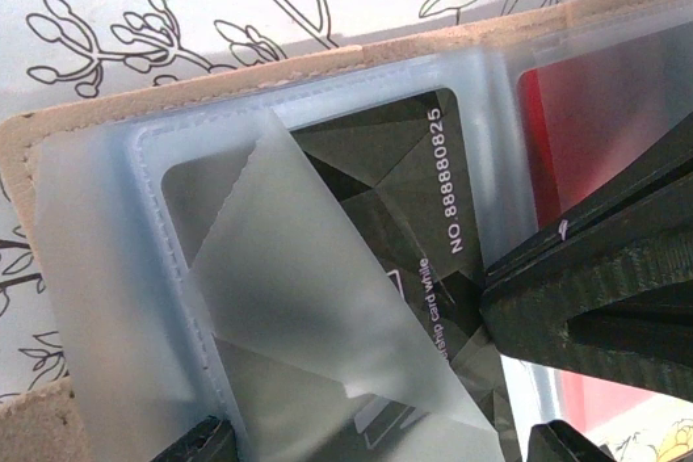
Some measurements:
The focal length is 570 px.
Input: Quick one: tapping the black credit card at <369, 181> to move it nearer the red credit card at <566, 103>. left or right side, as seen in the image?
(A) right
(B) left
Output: (B) left
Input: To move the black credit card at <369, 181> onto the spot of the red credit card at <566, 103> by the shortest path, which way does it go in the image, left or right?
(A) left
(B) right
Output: (B) right
